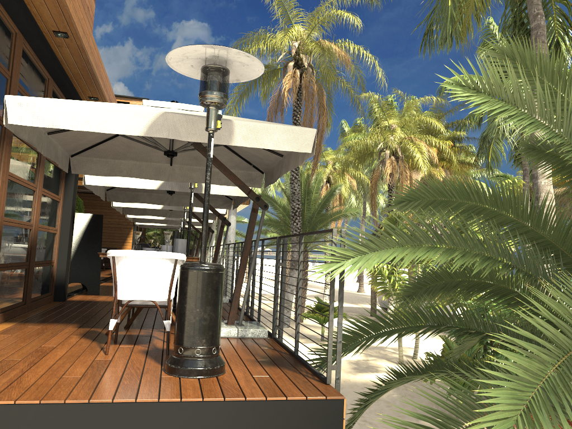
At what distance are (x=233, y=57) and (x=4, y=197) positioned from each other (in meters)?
2.80

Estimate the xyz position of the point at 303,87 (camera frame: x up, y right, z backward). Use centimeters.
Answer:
(447, 67, -1881)

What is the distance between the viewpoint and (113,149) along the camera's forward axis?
5822 mm

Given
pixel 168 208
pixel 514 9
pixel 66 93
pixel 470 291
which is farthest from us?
pixel 514 9

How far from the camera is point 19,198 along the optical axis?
17.2ft

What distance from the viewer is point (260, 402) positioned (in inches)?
109

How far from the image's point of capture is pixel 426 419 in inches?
95.2

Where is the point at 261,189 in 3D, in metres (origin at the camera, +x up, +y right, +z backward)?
(1.58, -2.40, -48.95)

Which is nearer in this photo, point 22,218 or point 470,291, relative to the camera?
point 470,291

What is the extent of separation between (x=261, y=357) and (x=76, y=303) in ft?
13.8

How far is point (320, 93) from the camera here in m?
18.6

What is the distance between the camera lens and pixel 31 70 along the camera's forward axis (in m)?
5.35

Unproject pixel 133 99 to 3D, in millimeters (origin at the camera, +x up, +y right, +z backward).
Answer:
(4389, -6342, -20637)

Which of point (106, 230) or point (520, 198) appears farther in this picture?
point (106, 230)

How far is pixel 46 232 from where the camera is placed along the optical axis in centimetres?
647

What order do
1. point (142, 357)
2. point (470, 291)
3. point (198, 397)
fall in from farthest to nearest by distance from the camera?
point (470, 291) > point (142, 357) > point (198, 397)

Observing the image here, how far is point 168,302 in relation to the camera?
389 cm

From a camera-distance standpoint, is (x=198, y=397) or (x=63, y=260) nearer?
(x=198, y=397)

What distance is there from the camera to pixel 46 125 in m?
3.68

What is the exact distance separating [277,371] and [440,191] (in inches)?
82.6

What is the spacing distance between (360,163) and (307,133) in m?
19.4

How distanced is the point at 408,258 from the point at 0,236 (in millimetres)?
3833

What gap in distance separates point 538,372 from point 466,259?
4.49 feet
